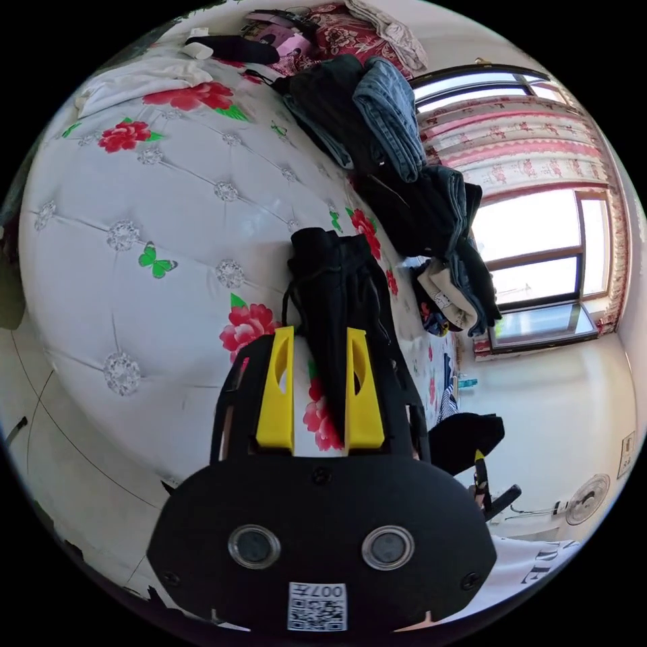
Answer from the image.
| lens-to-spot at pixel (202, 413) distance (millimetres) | 186 |
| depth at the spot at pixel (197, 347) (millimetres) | 200 |
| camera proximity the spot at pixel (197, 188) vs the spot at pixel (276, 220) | spot at pixel (197, 188) |
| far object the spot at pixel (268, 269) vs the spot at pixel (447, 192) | spot at pixel (447, 192) |
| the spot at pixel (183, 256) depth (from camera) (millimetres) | 196 |
